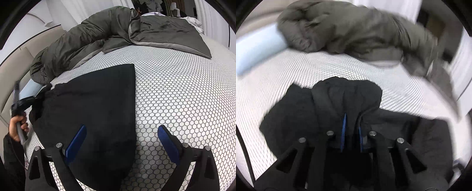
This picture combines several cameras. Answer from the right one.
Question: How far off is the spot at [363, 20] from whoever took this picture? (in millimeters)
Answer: 315 mm

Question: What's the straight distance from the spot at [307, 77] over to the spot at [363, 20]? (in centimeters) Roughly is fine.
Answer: 37 cm

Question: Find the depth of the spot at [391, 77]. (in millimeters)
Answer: 404 mm

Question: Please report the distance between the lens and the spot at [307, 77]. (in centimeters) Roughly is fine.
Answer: 24 cm

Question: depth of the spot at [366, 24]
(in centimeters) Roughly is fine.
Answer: 32 cm

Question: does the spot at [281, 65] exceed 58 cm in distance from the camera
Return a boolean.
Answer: False

